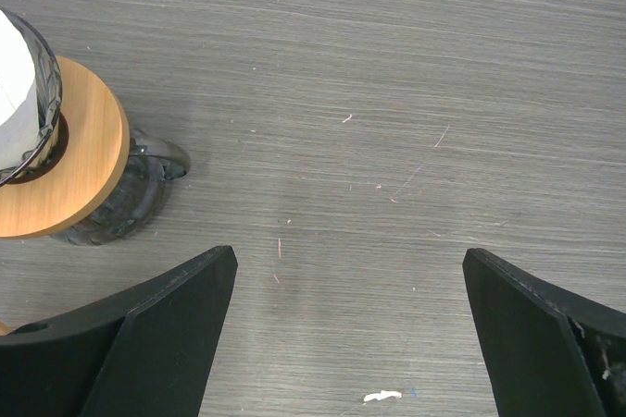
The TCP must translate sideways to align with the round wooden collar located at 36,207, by 7.3 inches to the left.
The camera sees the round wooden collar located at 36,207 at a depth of 9.2 inches.
